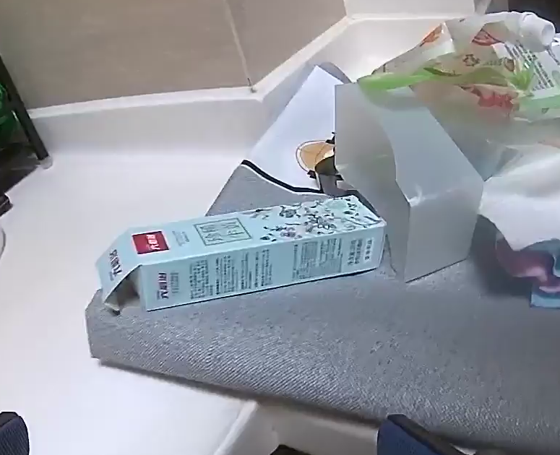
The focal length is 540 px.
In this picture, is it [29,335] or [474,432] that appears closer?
[474,432]

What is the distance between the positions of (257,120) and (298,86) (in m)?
0.05

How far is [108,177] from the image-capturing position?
496 millimetres

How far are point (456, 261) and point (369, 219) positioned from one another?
0.169 ft

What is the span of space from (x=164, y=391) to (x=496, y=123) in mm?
228

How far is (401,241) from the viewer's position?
10.47 inches

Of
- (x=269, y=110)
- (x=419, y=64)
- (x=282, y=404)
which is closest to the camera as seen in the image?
(x=282, y=404)

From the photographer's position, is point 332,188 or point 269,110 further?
point 269,110

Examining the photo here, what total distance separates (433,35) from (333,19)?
22.9 cm

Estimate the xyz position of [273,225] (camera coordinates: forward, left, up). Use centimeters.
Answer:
(28.0, 0.3, 0.1)

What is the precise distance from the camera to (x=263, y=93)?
428 mm

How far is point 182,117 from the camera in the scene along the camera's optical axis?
46.9 cm

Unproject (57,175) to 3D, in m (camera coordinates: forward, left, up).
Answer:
(0.538, 0.235, 0.059)

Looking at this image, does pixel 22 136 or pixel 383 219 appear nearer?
pixel 383 219

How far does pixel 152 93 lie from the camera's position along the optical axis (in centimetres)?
48.4

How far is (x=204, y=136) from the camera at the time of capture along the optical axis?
46.9 cm

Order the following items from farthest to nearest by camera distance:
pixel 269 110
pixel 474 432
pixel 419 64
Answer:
pixel 269 110 → pixel 419 64 → pixel 474 432

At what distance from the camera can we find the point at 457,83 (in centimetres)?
29.1

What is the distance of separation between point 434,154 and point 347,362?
0.11 m

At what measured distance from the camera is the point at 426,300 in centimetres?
25.4

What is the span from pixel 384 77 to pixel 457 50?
0.170 feet

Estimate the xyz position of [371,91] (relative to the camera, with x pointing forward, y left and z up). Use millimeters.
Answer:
(301, -54, 79)

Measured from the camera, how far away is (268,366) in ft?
0.75
